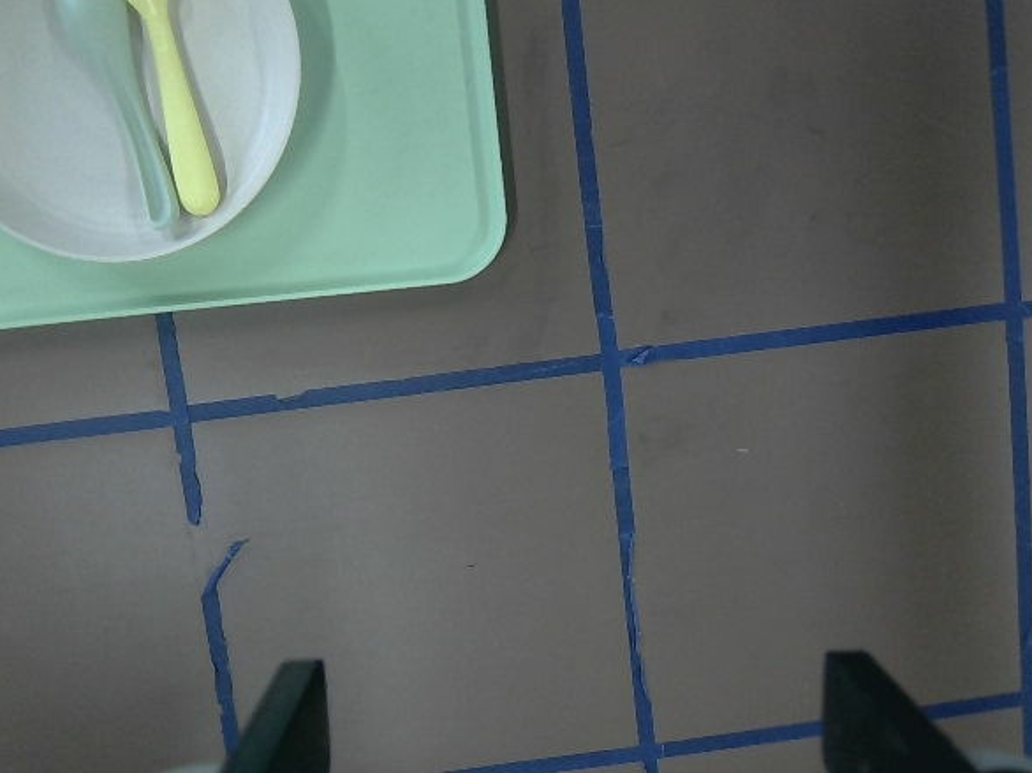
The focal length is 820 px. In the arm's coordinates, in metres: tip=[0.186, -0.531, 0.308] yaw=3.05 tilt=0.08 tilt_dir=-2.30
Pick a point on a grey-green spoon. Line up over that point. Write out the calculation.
Grey-green spoon: at (92, 9)
Going straight down, the gripper lands at: (510, 458)
Error right in the image: about -0.212 m
Error up in the image: about 0.246 m
Image right, in the arm's axes = (cos(yaw), sin(yaw)) = (cos(3.05), sin(3.05)) = (-0.996, 0.091)
Image up, in the arm's axes = (-sin(yaw), cos(yaw)) = (-0.091, -0.996)
Move = error right * image right + error up * image up = -0.212 * (-0.996, 0.091) + 0.246 * (-0.091, -0.996) = (0.189, -0.264) m
Goal = tip + move = (0.186, -0.531) + (0.189, -0.264) = (0.375, -0.795) m
Length of the move = sqrt(0.189^2 + (-0.264)^2) = 0.325 m
Lined up before moving (within 0.02 m)? 0.325 >= 0.02, so no
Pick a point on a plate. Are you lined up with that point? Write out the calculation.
Plate: at (37, 154)
Going straight down, the gripper lands at: (510, 458)
Error right in the image: about -0.249 m
Error up in the image: about 0.175 m
Image right, in the arm's axes = (cos(yaw), sin(yaw)) = (cos(3.05), sin(3.05)) = (-0.996, 0.091)
Image up, in the arm's axes = (-sin(yaw), cos(yaw)) = (-0.091, -0.996)
Move = error right * image right + error up * image up = -0.249 * (-0.996, 0.091) + 0.175 * (-0.091, -0.996) = (0.232, -0.197) m
Goal = tip + move = (0.186, -0.531) + (0.232, -0.197) = (0.418, -0.728) m
Length of the move = sqrt(0.232^2 + (-0.197)^2) = 0.304 m
Lined up (within 0.02 m)? 0.304 >= 0.02, so no
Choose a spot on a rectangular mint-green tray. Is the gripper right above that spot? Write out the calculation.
Rectangular mint-green tray: at (383, 198)
Going straight down, the gripper lands at: (510, 458)
Error right in the image: about -0.067 m
Error up in the image: about 0.149 m
Image right, in the arm's axes = (cos(yaw), sin(yaw)) = (cos(3.05), sin(3.05)) = (-0.996, 0.091)
Image up, in the arm's axes = (-sin(yaw), cos(yaw)) = (-0.091, -0.996)
Move = error right * image right + error up * image up = -0.067 * (-0.996, 0.091) + 0.149 * (-0.091, -0.996) = (0.053, -0.155) m
Goal = tip + move = (0.186, -0.531) + (0.053, -0.155) = (0.239, -0.686) m
Length of the move = sqrt(0.053^2 + (-0.155)^2) = 0.164 m
Lined up (within 0.02 m)? 0.164 >= 0.02, so no
